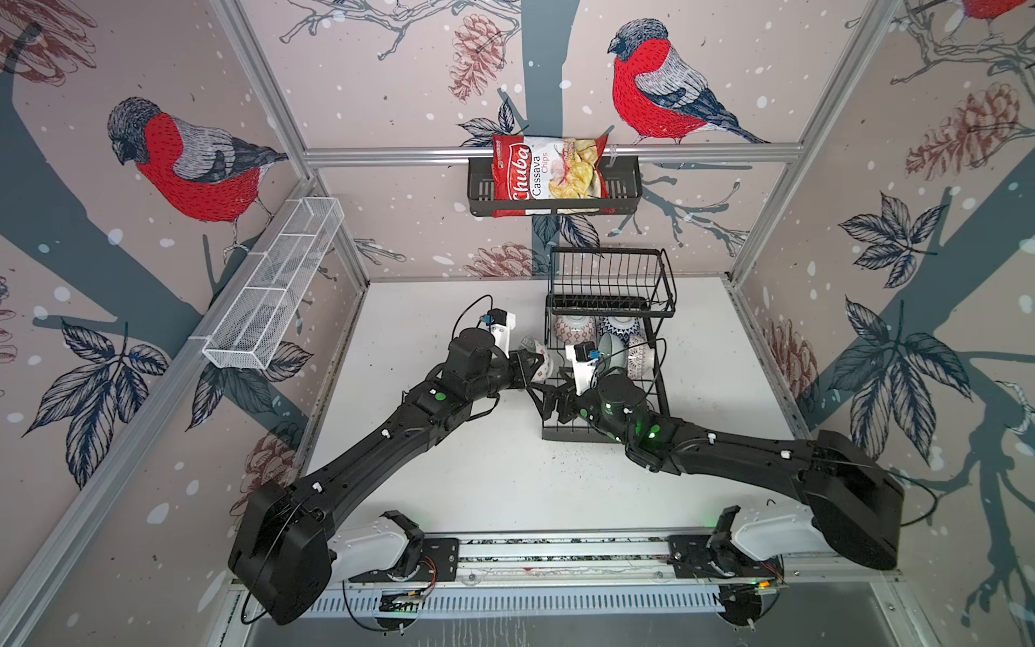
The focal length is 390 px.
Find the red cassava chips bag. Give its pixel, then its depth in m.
(524, 168), 0.883 m
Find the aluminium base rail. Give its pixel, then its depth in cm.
(542, 561), 75.9 cm
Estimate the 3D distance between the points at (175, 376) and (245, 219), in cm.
34.3
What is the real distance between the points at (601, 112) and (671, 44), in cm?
18.4
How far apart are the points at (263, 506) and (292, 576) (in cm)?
7.7
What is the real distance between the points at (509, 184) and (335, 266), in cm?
60.4
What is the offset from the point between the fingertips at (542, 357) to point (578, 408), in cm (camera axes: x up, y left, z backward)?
-8.2, -6.1, 7.9
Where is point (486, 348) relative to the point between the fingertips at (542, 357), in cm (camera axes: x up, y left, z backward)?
3.6, 9.1, 18.1
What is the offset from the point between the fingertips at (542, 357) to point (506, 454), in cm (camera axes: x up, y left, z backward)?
-23.1, 7.8, -11.0
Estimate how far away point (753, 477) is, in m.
0.502
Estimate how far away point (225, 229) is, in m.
0.752
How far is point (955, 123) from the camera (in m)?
0.607
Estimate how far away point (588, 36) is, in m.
0.791
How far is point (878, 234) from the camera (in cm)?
74.6
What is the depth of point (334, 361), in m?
1.101
